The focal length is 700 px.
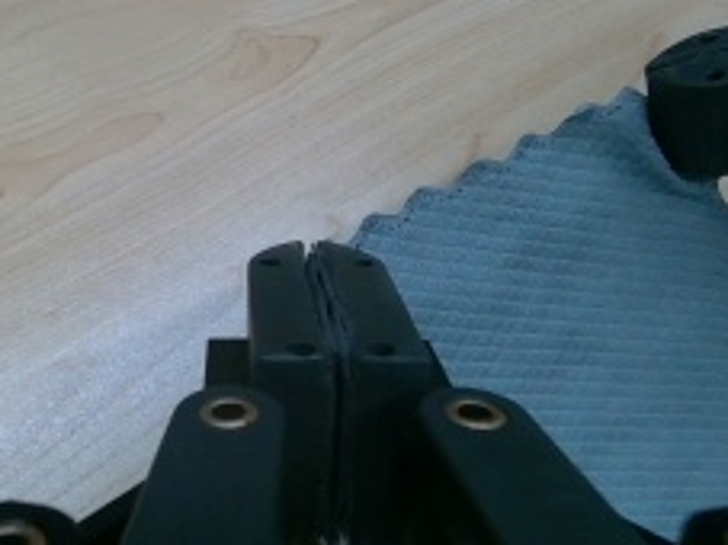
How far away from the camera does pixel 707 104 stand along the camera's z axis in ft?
0.464

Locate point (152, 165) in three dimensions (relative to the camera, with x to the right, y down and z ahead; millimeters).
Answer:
(-61, -31, 193)

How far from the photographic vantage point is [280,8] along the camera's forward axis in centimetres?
24.6

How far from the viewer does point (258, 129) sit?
0.693 ft

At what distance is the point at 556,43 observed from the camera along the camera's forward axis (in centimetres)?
27.8

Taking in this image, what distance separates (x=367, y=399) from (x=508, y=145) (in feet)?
0.586

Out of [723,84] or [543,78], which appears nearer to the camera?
[723,84]

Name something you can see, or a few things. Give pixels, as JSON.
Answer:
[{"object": "cloth", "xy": [588, 296]}]

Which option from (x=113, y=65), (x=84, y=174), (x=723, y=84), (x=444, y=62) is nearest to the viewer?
(x=723, y=84)

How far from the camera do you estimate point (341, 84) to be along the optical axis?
0.233 metres

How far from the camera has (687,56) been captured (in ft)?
0.487

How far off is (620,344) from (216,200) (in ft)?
0.351

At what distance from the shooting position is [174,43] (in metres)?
0.221

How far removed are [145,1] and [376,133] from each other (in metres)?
0.092

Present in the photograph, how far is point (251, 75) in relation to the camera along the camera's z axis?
22.4cm

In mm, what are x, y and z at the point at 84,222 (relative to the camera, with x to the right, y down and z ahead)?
(-74, -13, 176)

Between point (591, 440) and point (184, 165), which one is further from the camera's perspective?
point (184, 165)

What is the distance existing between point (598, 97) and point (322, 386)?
221 millimetres
